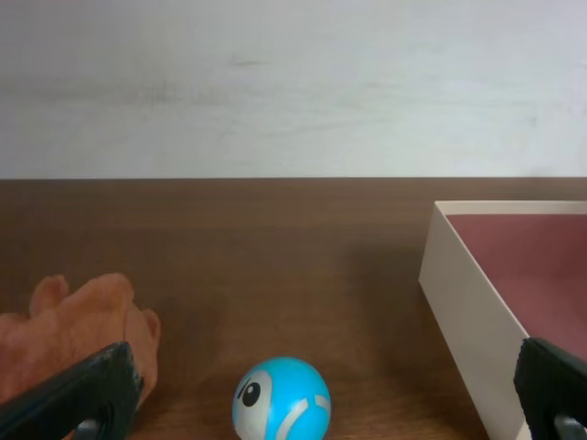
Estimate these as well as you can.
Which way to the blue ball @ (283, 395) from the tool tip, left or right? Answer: Left
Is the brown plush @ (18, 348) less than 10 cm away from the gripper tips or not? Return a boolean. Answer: False
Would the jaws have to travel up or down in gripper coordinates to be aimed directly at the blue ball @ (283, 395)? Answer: Down
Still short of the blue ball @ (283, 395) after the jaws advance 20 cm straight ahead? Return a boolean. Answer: False
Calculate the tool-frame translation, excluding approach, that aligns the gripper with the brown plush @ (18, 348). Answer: Left 17.6 cm, then down 9.1 cm
